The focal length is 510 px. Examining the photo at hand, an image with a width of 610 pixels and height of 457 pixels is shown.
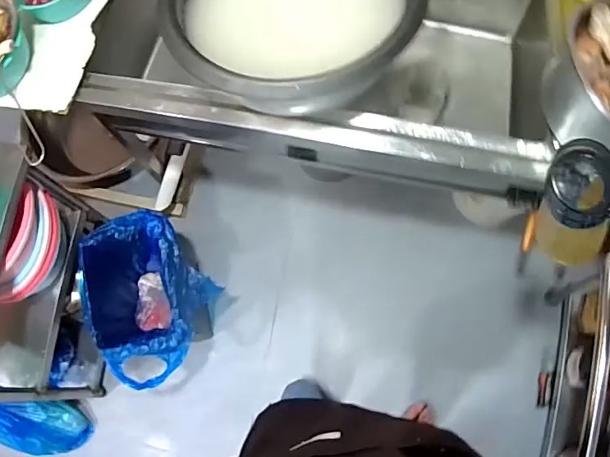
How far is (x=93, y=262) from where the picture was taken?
4.060 feet

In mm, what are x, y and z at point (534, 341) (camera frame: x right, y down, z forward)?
(749, 390, 1518)

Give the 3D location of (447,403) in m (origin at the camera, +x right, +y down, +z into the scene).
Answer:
(0.439, 0.559, 1.476)

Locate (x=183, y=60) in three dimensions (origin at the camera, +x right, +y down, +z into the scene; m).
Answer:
(-0.189, -0.256, 0.732)

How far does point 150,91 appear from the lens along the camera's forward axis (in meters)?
0.918

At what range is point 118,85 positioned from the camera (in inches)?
36.89

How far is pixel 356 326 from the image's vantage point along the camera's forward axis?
1610 mm

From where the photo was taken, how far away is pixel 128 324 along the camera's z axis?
1.406 meters

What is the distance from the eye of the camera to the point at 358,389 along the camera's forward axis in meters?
1.511

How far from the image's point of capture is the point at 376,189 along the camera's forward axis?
1.602 metres

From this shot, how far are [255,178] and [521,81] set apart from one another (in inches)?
33.89

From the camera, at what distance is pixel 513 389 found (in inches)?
57.67

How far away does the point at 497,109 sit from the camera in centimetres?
116.8
